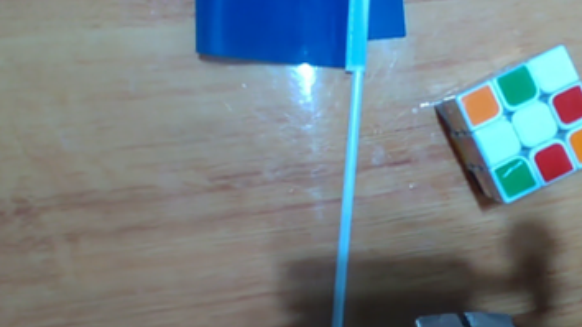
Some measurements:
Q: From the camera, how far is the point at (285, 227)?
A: I'd say 39.4 centimetres.
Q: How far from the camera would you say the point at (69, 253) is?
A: I'd estimate 39.8 centimetres.
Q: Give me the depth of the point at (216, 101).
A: Close to 39.2 centimetres.
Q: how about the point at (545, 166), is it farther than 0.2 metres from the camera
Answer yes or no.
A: Yes
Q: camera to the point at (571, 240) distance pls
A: That's 39.1 centimetres.
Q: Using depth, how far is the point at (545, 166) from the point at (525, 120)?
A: Just about 2.3 centimetres.
